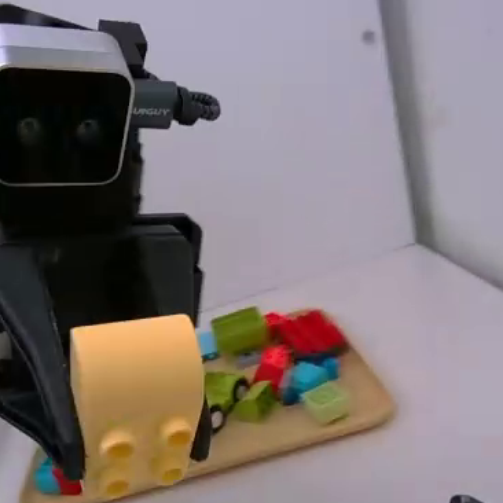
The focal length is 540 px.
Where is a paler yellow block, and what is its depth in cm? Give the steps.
Pixel: (135, 370)
Opposite edges: (78, 414), (202, 398)
Span in pixels = sqrt((202 - 78)**2 + (414 - 398)**2) = 125 px
Physical span ~ 3.2 cm
Depth = focal length * physical span / span in pixels = 540 * 3.2 / 125 = 13.8 cm
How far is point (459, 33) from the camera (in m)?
0.60
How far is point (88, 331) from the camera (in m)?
0.14
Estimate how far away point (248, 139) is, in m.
0.74
